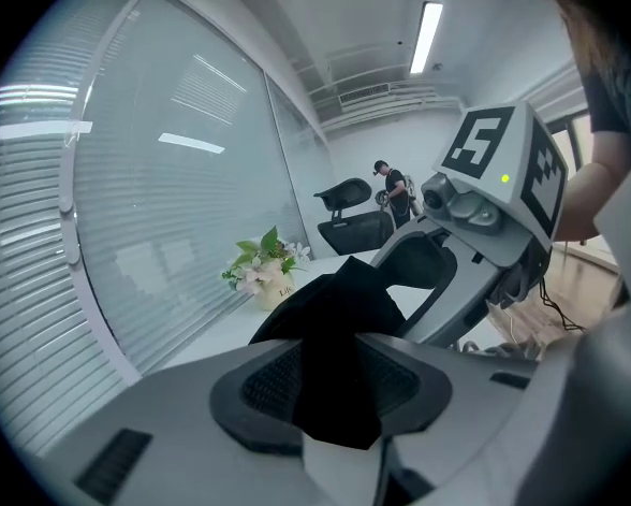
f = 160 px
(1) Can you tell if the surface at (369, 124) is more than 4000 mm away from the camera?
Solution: Nope.
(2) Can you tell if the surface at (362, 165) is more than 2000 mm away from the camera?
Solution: Yep.
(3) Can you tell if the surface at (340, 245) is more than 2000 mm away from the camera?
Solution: Nope.
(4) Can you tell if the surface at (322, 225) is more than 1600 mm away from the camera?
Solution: Nope.
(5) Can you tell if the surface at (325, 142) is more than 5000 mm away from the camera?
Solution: Nope.
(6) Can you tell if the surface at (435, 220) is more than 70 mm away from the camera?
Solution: Yep.
